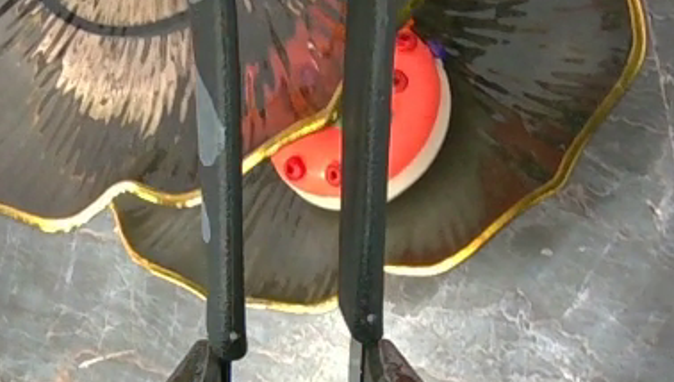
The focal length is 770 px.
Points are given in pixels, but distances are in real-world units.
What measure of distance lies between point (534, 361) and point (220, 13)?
19.1 cm

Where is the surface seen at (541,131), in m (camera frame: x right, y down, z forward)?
(0.064, -0.018, 0.248)

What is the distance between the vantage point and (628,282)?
0.847 ft

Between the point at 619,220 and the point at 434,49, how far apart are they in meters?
0.09

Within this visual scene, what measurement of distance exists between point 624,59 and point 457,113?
5.9 centimetres

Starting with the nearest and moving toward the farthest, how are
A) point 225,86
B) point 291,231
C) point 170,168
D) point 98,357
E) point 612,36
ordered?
point 225,86 → point 170,168 → point 612,36 → point 291,231 → point 98,357

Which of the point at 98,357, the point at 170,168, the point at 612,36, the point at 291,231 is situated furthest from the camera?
the point at 98,357

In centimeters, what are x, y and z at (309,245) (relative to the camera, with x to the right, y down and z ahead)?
(-1.0, 2.0, 28.0)

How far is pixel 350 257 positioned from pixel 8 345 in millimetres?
290

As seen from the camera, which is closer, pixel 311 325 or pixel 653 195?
pixel 653 195

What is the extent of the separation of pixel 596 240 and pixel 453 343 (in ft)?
0.20

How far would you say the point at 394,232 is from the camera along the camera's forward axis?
0.26 meters

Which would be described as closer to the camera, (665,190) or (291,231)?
(665,190)

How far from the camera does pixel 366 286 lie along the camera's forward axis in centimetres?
13.3

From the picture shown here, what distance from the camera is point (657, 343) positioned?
0.25 meters

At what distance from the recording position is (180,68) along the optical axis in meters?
0.19

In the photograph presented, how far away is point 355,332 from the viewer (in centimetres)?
13.6

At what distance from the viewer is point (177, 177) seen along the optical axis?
0.553ft

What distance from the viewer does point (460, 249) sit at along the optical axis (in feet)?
0.80

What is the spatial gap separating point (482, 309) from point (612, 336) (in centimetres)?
4.5

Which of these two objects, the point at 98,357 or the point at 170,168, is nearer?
the point at 170,168

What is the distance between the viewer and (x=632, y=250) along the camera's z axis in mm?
259

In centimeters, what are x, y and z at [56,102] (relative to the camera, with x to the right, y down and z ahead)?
(-7.2, -2.2, 19.6)
